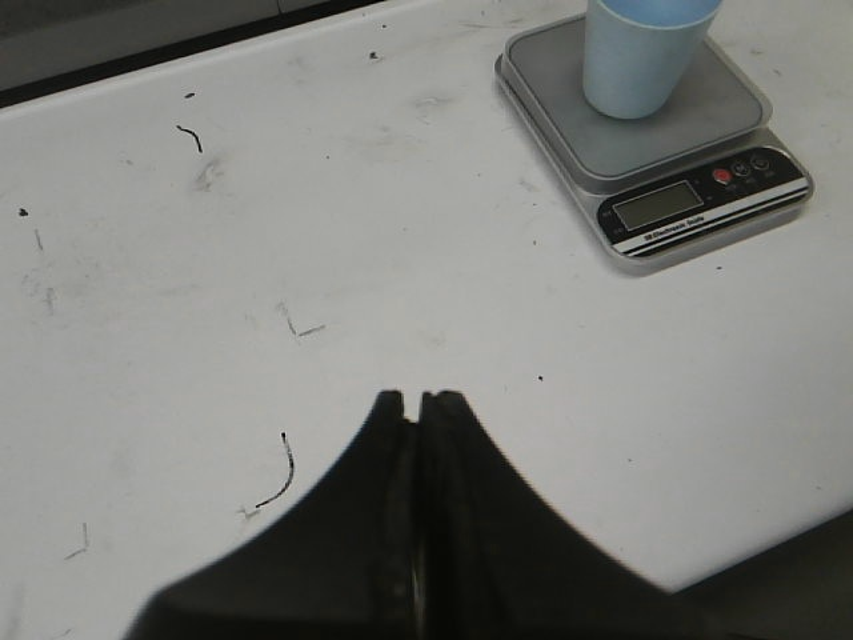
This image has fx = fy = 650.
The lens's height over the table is thirty-six centimetres.
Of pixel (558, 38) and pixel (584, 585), pixel (558, 38) is lower.
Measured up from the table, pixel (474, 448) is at twenty-six centimetres.
